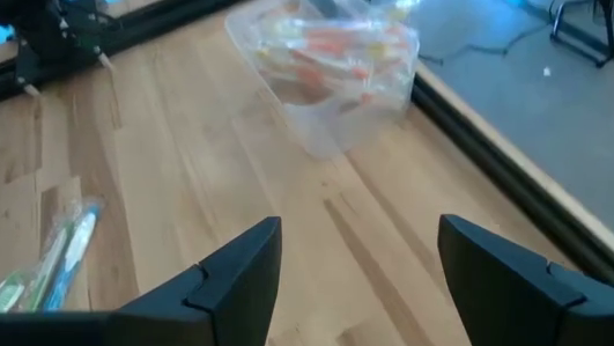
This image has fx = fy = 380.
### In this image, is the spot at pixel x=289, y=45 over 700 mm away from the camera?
No

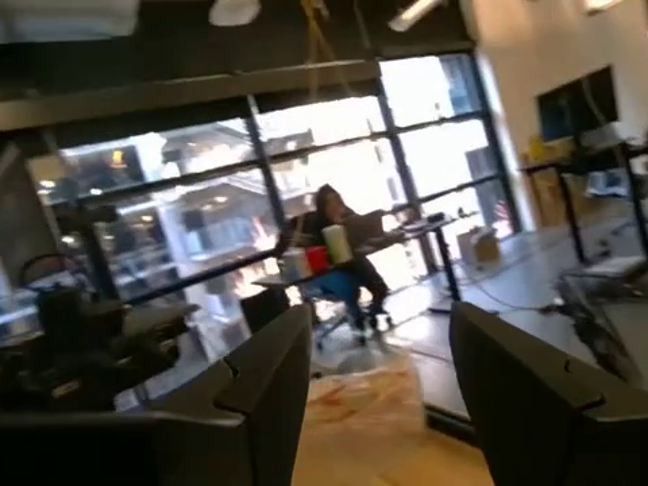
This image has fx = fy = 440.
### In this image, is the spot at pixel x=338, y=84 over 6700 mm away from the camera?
No

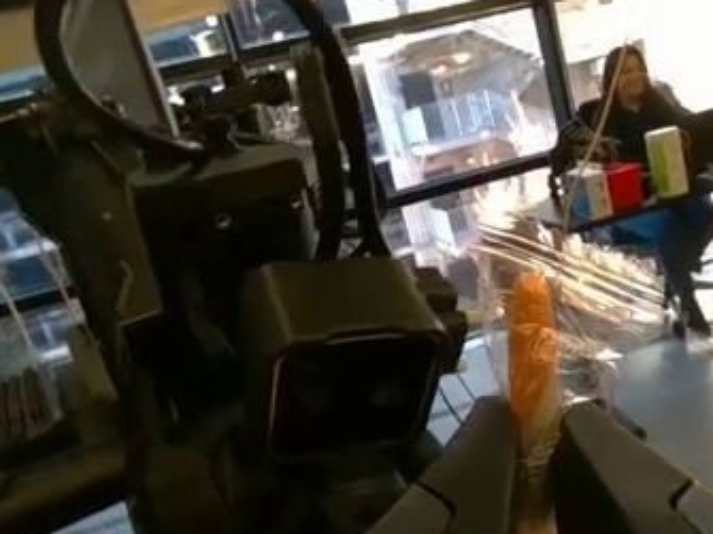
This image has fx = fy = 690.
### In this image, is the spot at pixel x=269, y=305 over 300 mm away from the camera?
No

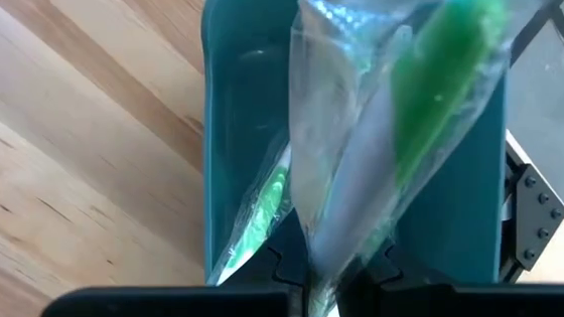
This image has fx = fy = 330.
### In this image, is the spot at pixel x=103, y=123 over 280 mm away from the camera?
No

